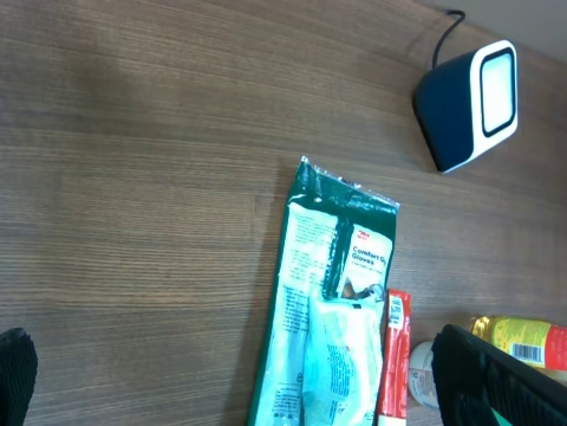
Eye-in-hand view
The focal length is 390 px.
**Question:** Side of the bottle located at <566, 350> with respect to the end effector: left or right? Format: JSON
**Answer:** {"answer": "right"}

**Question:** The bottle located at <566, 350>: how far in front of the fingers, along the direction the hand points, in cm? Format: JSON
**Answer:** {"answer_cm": 19.8}

